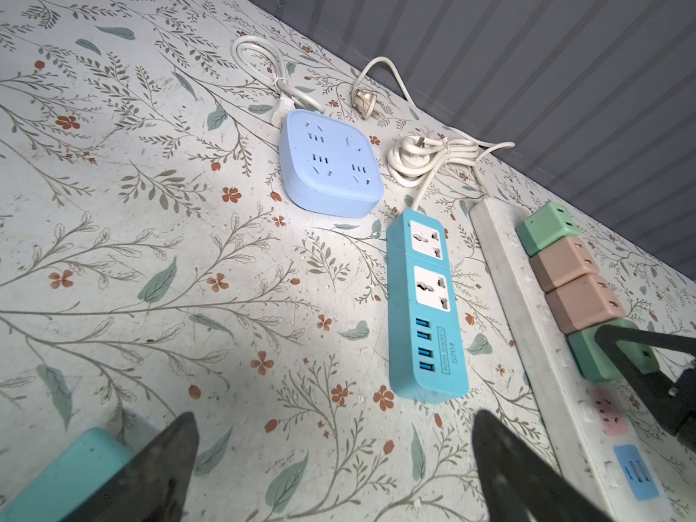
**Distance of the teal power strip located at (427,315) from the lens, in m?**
0.236 m.

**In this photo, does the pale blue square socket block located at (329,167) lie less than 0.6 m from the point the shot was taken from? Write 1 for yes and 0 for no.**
1

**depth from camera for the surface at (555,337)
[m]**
0.291 m.

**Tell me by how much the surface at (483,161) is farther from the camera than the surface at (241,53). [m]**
0.140 m.

